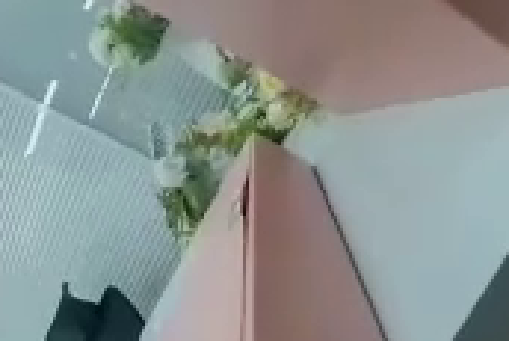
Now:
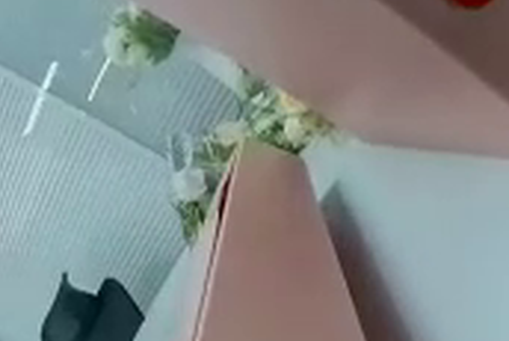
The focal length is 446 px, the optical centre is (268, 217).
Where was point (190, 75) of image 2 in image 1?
[177, 72]
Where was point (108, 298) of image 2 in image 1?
[109, 306]
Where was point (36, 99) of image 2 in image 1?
[38, 115]
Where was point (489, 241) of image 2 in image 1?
[458, 175]
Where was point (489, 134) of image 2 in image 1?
[449, 64]
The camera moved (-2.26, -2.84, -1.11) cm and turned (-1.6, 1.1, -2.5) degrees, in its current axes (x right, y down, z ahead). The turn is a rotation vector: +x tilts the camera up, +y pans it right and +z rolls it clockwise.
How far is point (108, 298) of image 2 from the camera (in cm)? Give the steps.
Match in image 1: (109, 306)
Lens distortion: too large to triangulate
Estimated depth ~ 133.5 cm
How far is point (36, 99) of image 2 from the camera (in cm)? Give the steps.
Match in image 1: (38, 115)
Lens distortion: too large to triangulate
Estimated depth ~ 132.3 cm
